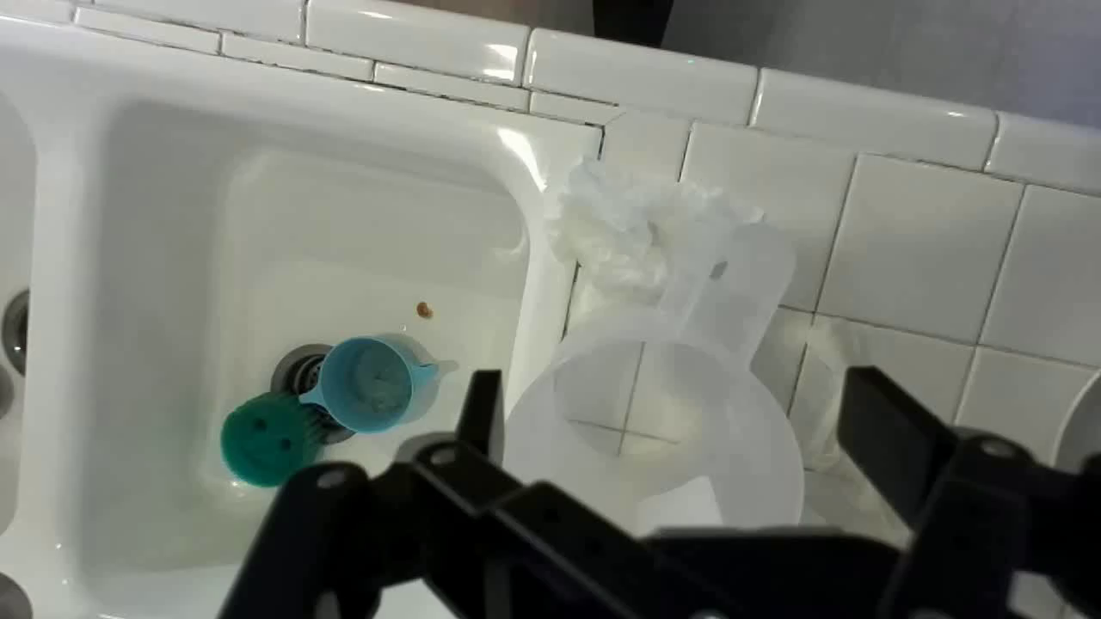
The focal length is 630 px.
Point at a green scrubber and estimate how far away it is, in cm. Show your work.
Location: (273, 426)
Edge pixels: (228, 467), (311, 410)
Apparent size = √((311 - 228)² + (467 - 410)²) = 101 px
Physical size ≈ 11.0 cm
Depth = focal length × physical size / apparent size = 630 × 11.0 / 101 = 68.6 cm
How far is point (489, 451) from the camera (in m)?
0.13
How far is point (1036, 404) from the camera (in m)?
0.43
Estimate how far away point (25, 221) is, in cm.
67.2
